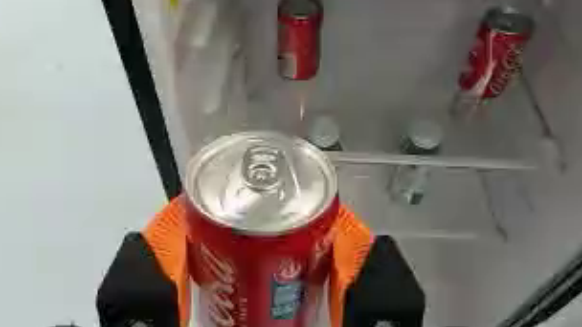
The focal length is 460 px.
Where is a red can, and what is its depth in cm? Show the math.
Pixel: (504, 33)
Endpoints: (477, 101), (513, 11)
Apparent span = √((513 − 477)² + (101 − 11)²) = 97 px
Physical span ≈ 11.6 cm
Depth = focal length × physical span / apparent span = 460 × 11.6 / 97 = 55.0 cm
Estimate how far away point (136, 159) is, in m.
1.03
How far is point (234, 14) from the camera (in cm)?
58.5
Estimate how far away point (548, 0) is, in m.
0.55
